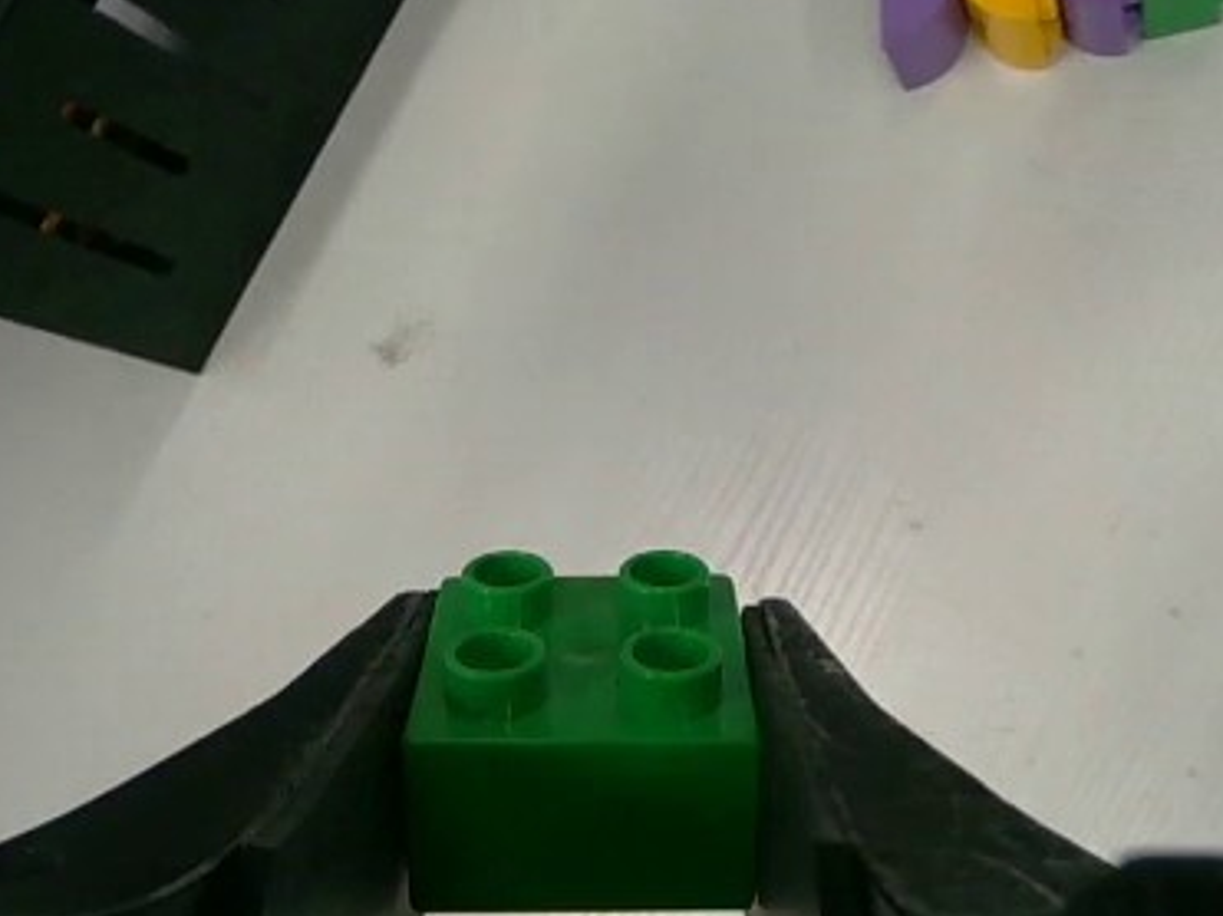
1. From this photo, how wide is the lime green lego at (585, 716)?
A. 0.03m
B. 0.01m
A. 0.03m
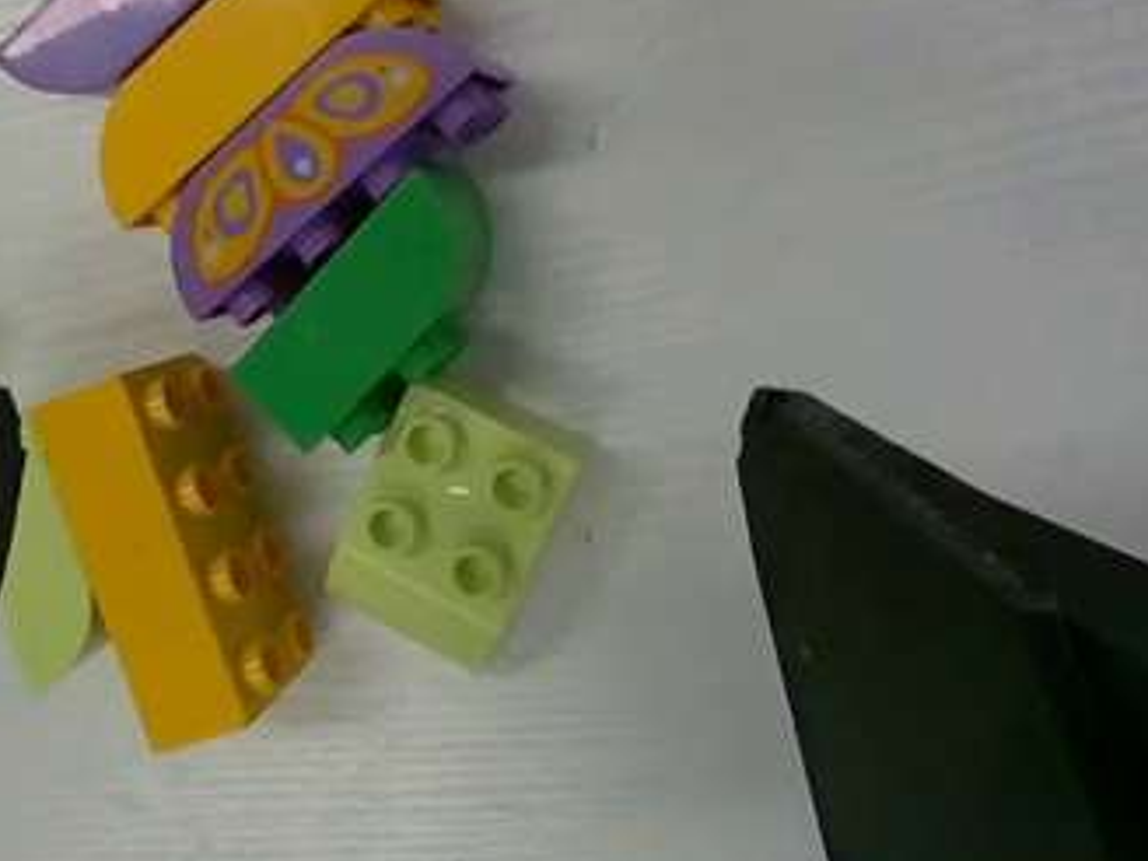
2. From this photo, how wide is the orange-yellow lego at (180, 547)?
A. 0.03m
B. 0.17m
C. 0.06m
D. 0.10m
A. 0.03m
